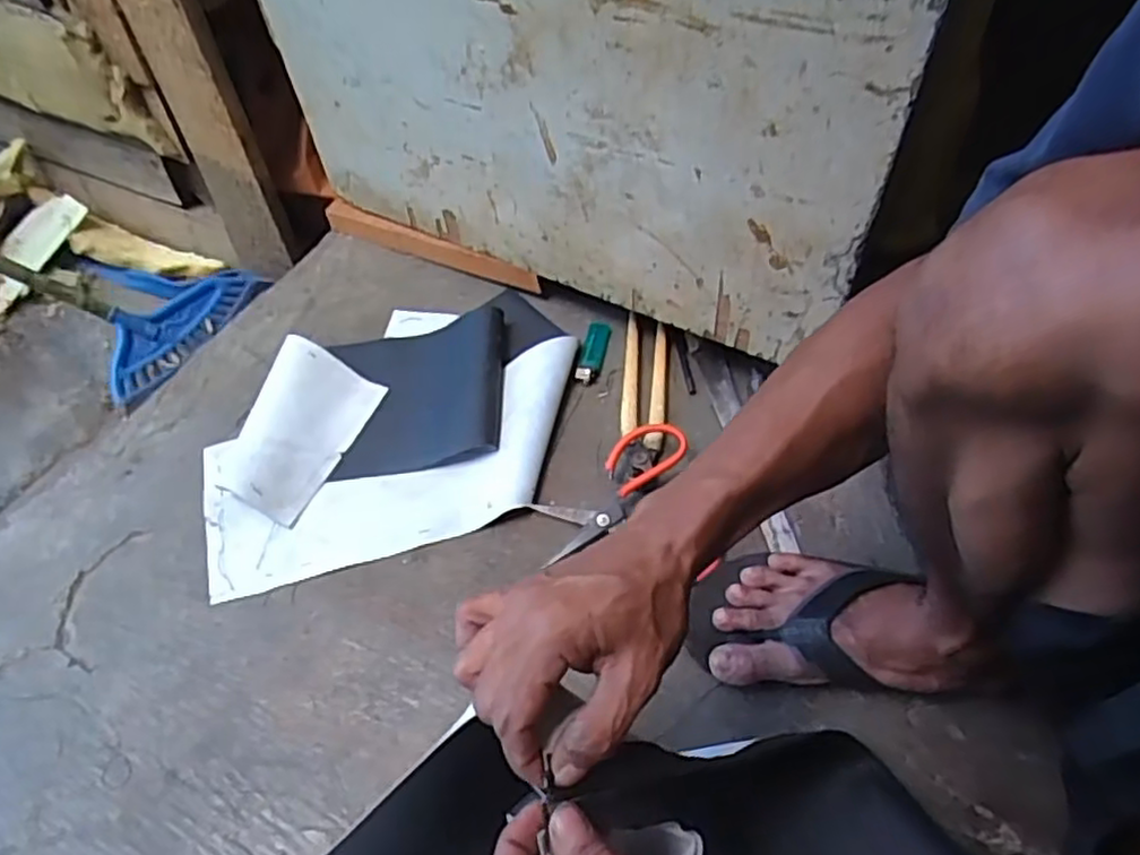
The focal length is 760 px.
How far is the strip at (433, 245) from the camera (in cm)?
91.1
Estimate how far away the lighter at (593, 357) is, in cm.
81.9
